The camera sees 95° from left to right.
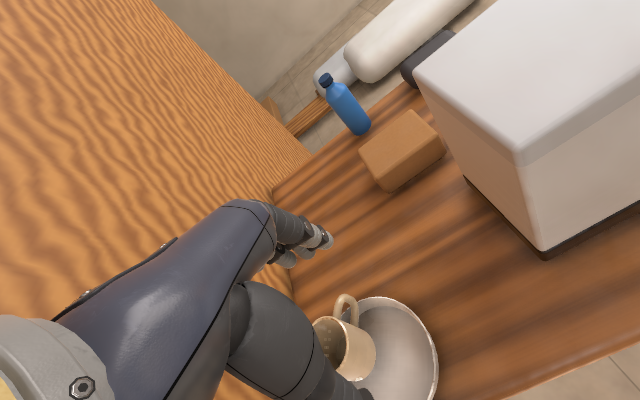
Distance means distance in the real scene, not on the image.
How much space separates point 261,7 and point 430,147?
107.60 inches

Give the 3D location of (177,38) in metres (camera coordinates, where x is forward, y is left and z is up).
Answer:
(0.959, 0.466, 0.528)

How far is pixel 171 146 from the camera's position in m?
0.56

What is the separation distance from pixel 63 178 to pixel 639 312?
64.2 cm

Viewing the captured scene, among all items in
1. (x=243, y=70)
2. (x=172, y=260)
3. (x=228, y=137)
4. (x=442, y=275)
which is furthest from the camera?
(x=243, y=70)

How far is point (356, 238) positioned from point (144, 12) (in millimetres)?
912

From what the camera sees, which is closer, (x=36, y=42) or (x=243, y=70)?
(x=36, y=42)

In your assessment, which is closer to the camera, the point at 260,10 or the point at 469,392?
the point at 469,392

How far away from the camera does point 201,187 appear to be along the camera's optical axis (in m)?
0.56

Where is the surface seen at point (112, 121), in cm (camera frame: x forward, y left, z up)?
(47.2, 33.4, 12.6)

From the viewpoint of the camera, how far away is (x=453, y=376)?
1.189 feet

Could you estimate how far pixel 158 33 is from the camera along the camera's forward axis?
0.85 meters

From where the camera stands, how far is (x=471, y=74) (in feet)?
0.86

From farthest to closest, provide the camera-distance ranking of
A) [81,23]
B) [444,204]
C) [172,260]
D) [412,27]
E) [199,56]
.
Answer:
1. [412,27]
2. [199,56]
3. [81,23]
4. [444,204]
5. [172,260]

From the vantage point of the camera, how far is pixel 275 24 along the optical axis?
8.874ft

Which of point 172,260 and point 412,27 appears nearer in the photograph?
point 172,260

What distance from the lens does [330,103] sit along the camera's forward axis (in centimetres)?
62.0

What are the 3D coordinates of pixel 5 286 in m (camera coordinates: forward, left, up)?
(0.246, 0.264, -0.073)

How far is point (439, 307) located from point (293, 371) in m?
0.37

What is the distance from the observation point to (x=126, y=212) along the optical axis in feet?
1.27

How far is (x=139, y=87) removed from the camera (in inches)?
23.52

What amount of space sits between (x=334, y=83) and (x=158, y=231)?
0.43 m

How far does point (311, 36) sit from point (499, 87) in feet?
9.91
